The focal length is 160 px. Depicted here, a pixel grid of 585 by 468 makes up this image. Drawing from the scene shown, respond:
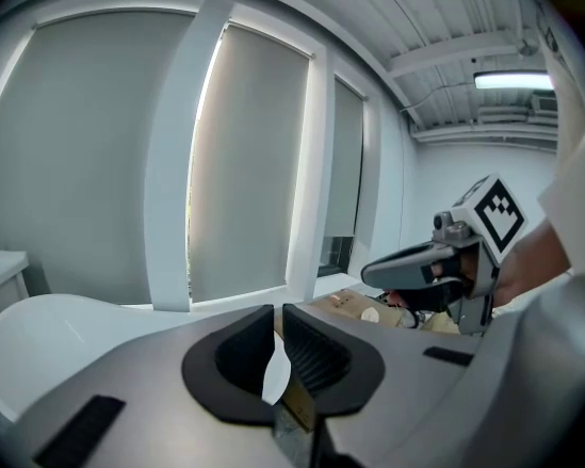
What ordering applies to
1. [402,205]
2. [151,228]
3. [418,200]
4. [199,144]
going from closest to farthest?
[151,228]
[199,144]
[402,205]
[418,200]

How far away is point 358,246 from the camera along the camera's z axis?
1.77 m

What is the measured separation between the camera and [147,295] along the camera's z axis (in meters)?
0.70

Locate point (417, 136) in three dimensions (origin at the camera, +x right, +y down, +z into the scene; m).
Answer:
(2.072, -1.570, 2.037)

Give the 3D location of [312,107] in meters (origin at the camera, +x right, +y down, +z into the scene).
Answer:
(0.176, -1.005, 1.070)

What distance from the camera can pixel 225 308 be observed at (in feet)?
3.13

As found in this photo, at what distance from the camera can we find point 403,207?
6.834ft

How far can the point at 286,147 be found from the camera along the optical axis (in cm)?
108.6

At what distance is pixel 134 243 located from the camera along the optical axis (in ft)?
2.08

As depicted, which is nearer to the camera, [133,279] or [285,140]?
[133,279]

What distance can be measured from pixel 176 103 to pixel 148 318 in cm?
107.7

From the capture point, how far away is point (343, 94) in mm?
1374

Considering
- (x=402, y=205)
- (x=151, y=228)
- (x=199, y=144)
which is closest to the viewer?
(x=151, y=228)

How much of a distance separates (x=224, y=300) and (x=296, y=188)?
98.0 centimetres

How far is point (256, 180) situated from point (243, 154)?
0.19 meters

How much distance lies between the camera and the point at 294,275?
1.24 meters

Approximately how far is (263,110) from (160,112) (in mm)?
678

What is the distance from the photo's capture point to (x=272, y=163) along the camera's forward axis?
1054 millimetres

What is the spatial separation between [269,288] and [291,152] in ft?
3.49

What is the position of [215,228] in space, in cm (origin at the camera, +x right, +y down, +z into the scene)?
(-47.1, -3.3, 91.8)

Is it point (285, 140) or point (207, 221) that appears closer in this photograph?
point (207, 221)

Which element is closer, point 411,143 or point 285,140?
point 285,140

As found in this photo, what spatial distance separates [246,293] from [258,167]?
91.3 cm
